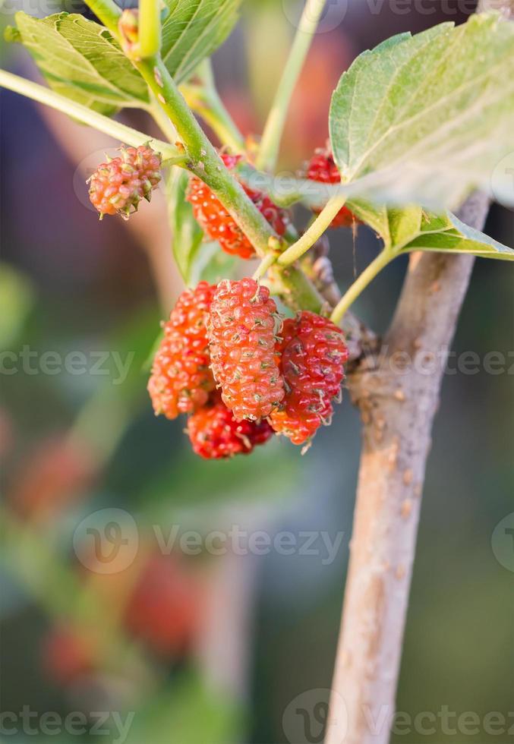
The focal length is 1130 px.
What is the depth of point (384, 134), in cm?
18.6
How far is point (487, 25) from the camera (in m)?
0.174
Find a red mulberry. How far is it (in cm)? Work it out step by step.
Position in the image: (244, 348)
Opposite edges: (237, 282), (253, 419)
Apparent size = √((253 - 237)² + (419 - 282)²) = 138 px
Actual size ≈ 2.4 cm
Distance = focal length × actual size / apparent size = 1130 × 2.4 / 138 = 19.7 cm
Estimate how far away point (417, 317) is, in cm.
23.1
